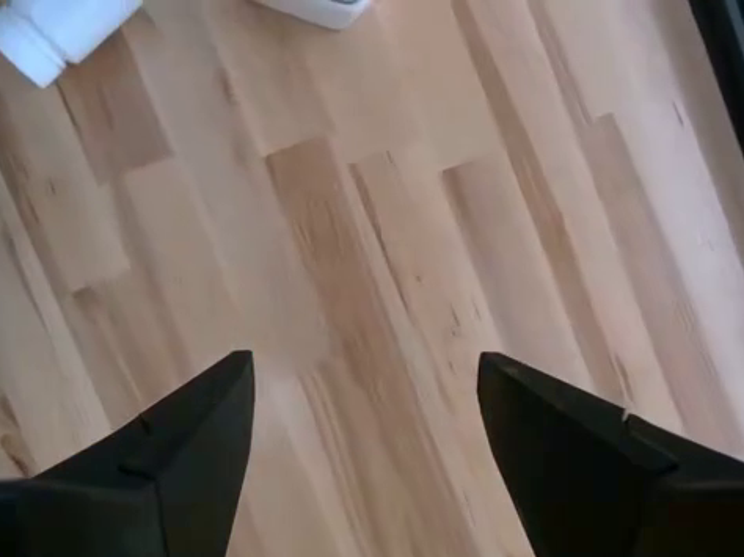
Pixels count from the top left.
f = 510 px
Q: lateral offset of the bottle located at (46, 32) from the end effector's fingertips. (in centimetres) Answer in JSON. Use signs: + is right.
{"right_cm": -14.3}
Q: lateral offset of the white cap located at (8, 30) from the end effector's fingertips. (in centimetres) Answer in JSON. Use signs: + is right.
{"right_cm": -16.0}
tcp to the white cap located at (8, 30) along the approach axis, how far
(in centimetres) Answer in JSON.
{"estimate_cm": 16.5}
